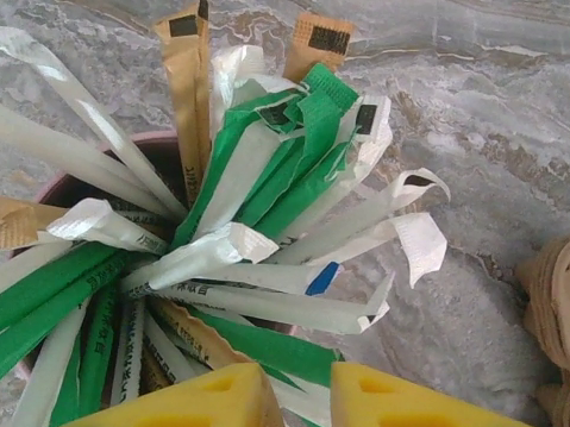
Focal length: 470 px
| depth difference (the point at (544, 258) farther than the point at (408, 215)) | 0.223 m. |
| which farther the point at (151, 74) or the point at (271, 362) | The point at (151, 74). |
| Euclidean the point at (231, 159)–the point at (62, 395) | 0.086 m. |
| the point at (302, 292) z distance from camera | 0.124 m. |
